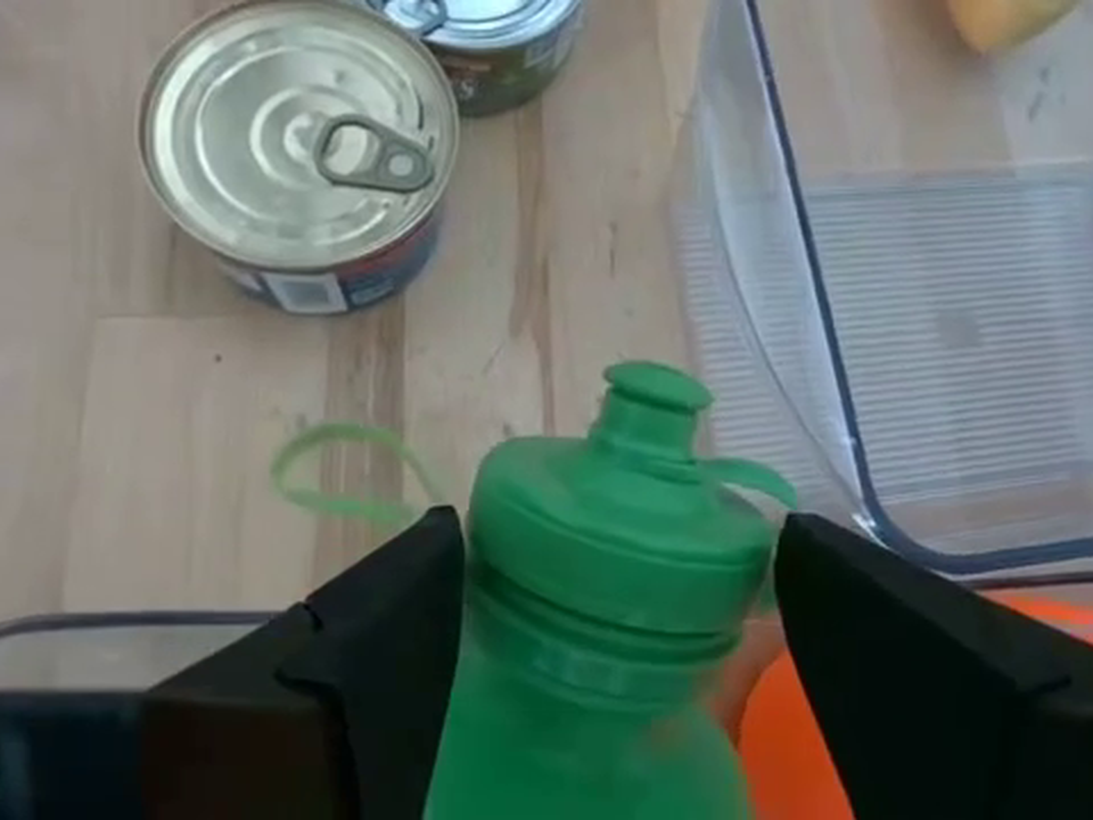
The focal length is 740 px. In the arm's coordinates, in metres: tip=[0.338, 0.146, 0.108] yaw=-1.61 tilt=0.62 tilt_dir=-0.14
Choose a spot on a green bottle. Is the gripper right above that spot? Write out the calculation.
Green bottle: at (615, 613)
Where the gripper would land: (616, 541)
Error right in the picture ≈ -0.002 m
Error up in the picture ≈ -0.010 m
Picture right, in the arm's axes = (cos(yaw), sin(yaw)) = (cos(-1.61), sin(-1.61)) = (-0.039, -0.999)
Picture up, in the arm's axes = (-sin(yaw), cos(yaw)) = (0.999, -0.039)
Move = error right × picture right + error up × picture up = -0.002 × (-0.039, -0.999) + (-0.010) × (0.999, -0.039) = (-0.010, 0.002) m
New position = tip + move = (0.338, 0.146) + (-0.010, 0.002) = (0.328, 0.148) m
Length of the move = √((-0.010)² + 0.002²) = 0.010 m
Lined up (within 0.02 m)? 0.010 < 0.02, so yes
